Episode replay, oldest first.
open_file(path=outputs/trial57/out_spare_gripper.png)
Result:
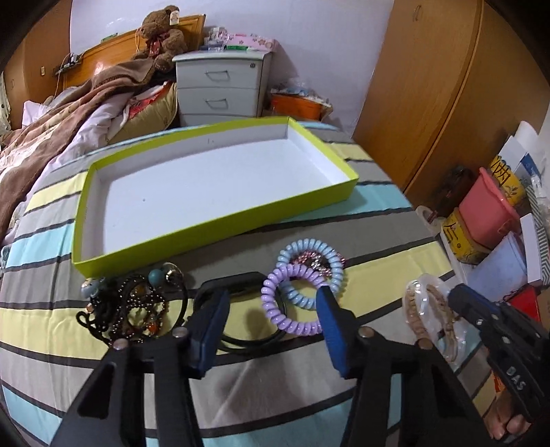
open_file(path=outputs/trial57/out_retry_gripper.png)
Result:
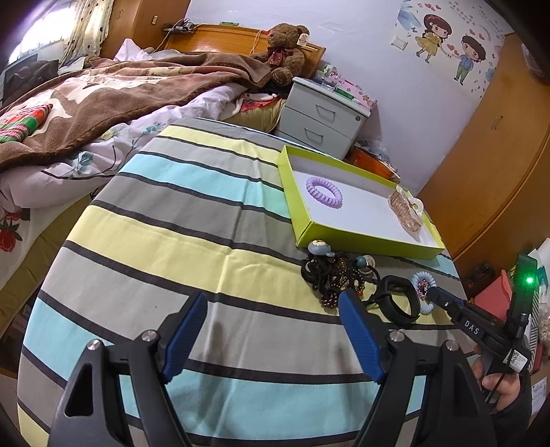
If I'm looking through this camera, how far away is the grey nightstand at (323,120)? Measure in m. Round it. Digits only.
0.88
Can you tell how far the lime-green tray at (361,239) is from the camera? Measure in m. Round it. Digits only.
0.20
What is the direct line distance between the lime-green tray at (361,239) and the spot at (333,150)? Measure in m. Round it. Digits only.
0.90
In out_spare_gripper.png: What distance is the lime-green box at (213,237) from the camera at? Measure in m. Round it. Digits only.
0.16
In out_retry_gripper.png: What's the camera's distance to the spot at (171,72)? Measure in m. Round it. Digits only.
0.69
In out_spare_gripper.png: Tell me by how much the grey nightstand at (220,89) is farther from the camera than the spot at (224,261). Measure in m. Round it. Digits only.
0.57
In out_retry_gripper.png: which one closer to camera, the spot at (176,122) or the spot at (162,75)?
spot at (176,122)
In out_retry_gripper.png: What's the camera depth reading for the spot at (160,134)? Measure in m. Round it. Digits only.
0.26
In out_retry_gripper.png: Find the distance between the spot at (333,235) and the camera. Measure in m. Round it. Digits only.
0.19
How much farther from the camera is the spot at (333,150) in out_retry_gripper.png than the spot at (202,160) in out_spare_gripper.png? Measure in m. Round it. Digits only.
0.73
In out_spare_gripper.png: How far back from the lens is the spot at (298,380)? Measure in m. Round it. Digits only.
0.12
